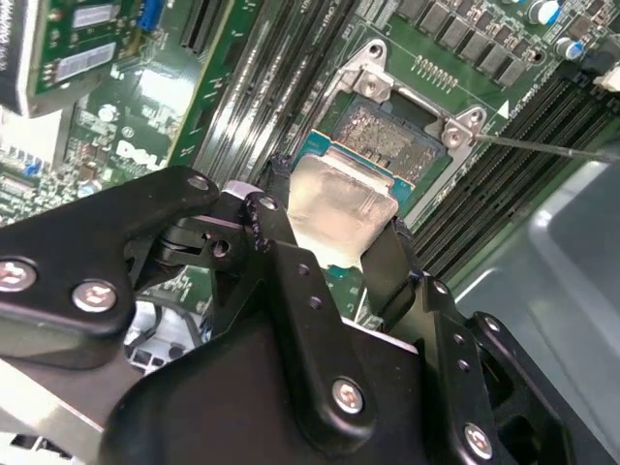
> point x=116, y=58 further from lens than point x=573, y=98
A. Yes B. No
B.
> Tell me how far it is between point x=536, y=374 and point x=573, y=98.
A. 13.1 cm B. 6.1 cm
A.
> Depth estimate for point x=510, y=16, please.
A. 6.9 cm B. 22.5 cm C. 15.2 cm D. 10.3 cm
C.
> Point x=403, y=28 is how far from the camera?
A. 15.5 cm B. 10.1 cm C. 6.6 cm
A.
